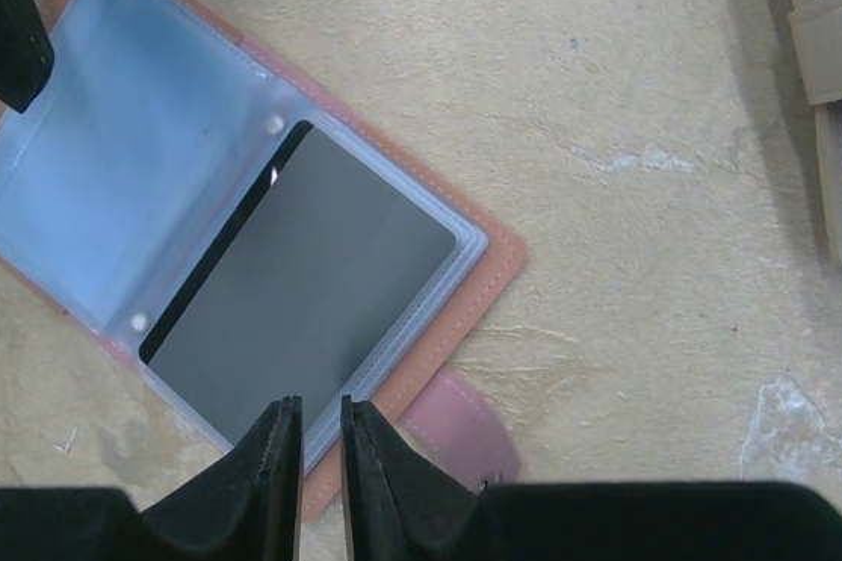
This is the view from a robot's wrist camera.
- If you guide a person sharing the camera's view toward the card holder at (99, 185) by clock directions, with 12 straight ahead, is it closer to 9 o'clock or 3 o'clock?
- 9 o'clock
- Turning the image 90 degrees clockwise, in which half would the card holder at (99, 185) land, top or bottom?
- top
